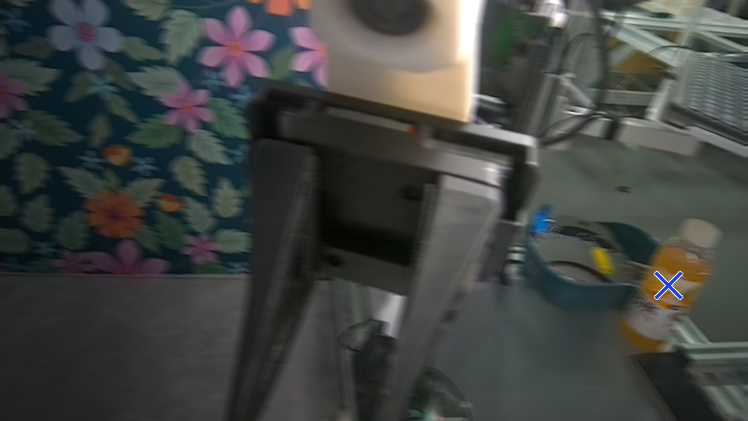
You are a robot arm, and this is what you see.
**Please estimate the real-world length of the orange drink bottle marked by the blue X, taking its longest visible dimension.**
203 millimeters

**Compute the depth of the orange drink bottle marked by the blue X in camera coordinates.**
672 millimeters

